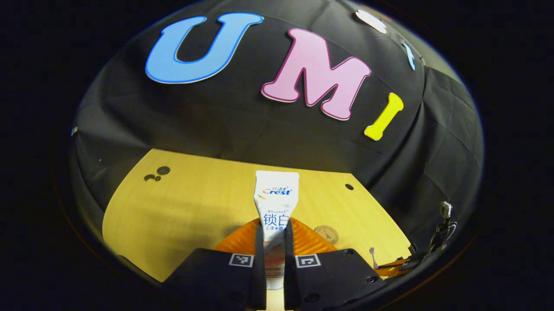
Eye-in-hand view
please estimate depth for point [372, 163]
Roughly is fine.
It's roughly 71 cm from the lens.
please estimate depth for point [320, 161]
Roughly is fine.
It's roughly 63 cm from the lens.
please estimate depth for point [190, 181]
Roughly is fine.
It's roughly 40 cm from the lens.
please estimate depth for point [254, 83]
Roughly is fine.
It's roughly 34 cm from the lens.
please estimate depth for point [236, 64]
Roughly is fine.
It's roughly 28 cm from the lens.
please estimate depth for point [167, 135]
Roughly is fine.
It's roughly 39 cm from the lens.
